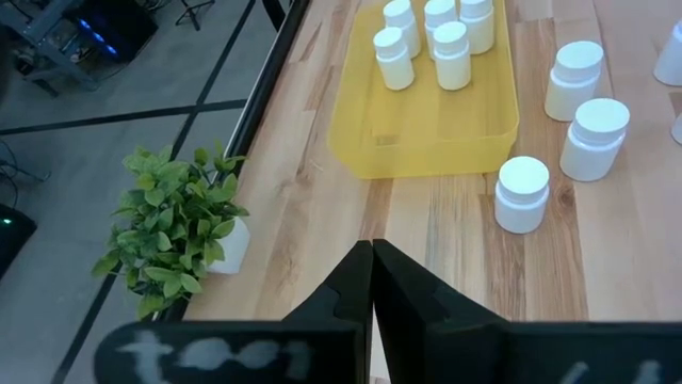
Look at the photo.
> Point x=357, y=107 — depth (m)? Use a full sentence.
The distance between the lens and point x=357, y=107 is 0.447m.
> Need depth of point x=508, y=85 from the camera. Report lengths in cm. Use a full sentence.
From the viewpoint of this photo, point x=508, y=85 is 34.4cm away.
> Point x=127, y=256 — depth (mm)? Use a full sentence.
The distance from the camera to point x=127, y=256 is 334mm.
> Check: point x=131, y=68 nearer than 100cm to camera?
No.
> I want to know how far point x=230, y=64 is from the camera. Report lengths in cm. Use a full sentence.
Point x=230, y=64 has a depth from the camera of 215.8cm.
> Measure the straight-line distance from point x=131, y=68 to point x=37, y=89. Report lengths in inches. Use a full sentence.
The distance from point x=131, y=68 to point x=37, y=89 is 47.4in.
